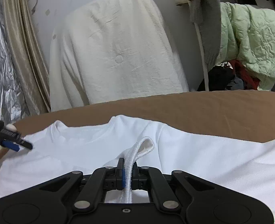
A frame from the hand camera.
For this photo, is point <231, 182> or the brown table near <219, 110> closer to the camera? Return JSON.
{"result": "point <231, 182>"}
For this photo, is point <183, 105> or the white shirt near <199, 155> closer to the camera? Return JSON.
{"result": "white shirt near <199, 155>"}
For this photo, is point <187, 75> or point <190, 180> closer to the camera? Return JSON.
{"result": "point <190, 180>"}
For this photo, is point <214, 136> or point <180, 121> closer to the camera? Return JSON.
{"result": "point <214, 136>"}
